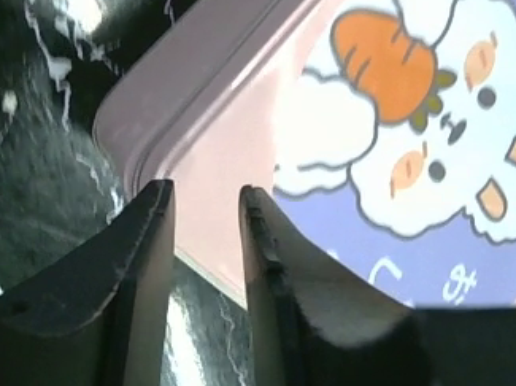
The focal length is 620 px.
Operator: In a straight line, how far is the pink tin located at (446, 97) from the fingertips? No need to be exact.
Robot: 0.11 m.
